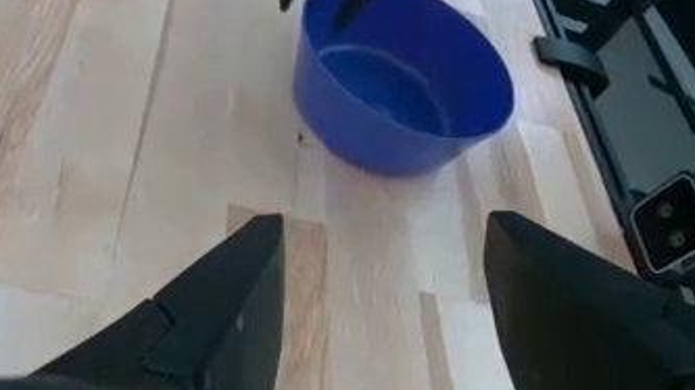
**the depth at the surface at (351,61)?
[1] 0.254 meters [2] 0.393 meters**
[2] 0.393 meters

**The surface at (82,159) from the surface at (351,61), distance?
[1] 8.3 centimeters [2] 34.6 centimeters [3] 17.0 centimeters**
[3] 17.0 centimeters

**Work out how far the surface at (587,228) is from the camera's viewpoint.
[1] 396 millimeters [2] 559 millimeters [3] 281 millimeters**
[1] 396 millimeters

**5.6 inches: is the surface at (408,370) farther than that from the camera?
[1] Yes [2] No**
[1] Yes

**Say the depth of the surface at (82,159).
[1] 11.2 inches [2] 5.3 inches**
[1] 11.2 inches

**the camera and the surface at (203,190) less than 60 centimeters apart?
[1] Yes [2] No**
[1] Yes

